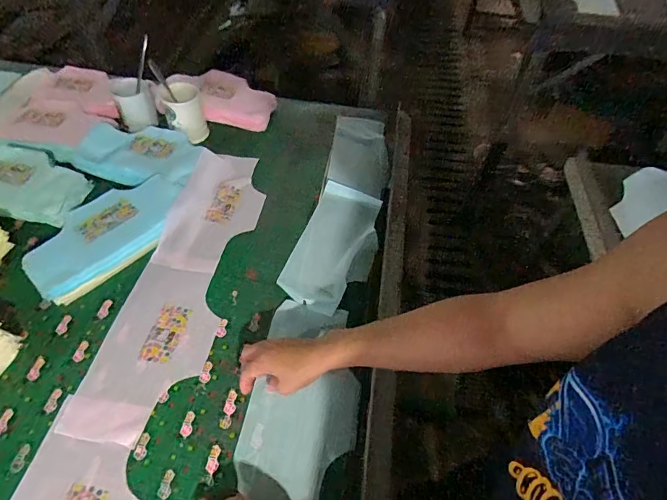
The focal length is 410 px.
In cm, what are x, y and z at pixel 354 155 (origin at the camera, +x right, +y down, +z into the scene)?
(5.0, -22.7, 99.4)

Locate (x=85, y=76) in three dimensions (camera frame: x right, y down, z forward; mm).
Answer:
(-614, -428, 1021)

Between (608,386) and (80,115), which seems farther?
(80,115)

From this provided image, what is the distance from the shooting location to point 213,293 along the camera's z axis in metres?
0.71

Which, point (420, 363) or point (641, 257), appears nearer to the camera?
point (641, 257)

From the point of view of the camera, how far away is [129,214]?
30.08 inches

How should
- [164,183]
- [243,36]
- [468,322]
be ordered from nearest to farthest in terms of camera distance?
1. [468,322]
2. [164,183]
3. [243,36]

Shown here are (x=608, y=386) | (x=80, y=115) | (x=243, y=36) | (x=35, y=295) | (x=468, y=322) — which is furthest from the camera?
(x=243, y=36)

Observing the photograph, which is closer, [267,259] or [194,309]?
[194,309]

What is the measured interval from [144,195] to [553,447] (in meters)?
0.76

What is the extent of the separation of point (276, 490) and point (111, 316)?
385 mm

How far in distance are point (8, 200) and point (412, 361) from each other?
2.597ft

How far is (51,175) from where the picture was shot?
0.82 m

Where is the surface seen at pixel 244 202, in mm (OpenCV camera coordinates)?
(-184, -98, 854)

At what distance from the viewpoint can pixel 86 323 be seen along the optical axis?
0.67 m

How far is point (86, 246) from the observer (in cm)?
72.1

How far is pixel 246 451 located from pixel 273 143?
2.220 ft

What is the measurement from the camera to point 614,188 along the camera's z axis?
0.87 metres

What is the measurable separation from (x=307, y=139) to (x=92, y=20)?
1.54m

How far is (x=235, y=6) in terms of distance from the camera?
175.1 cm

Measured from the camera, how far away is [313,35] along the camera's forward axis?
70.50 inches

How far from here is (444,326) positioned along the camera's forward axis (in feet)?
1.55

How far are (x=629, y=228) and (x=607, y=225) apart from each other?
0.25 metres
